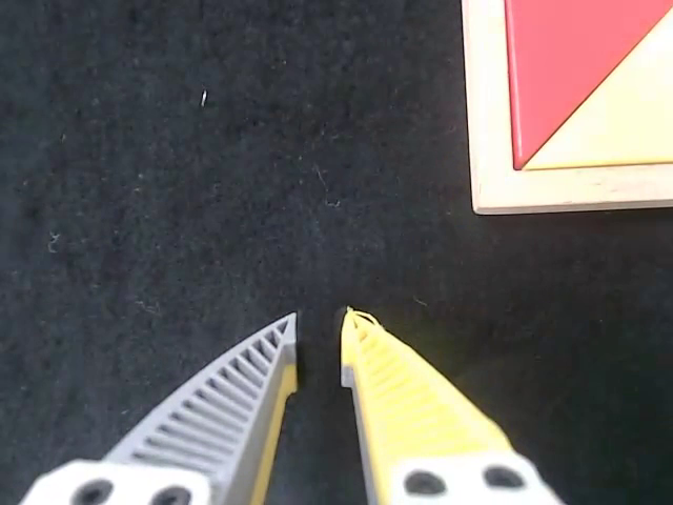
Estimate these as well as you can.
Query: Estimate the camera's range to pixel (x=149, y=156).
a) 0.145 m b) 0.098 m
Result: a)
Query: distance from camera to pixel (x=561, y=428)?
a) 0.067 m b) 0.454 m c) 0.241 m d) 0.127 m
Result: d)
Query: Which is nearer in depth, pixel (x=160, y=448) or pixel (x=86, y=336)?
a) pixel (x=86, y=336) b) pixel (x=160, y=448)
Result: b)
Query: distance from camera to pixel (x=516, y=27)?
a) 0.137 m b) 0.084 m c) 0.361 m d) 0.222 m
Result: a)
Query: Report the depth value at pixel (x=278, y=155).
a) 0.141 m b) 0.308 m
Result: a)
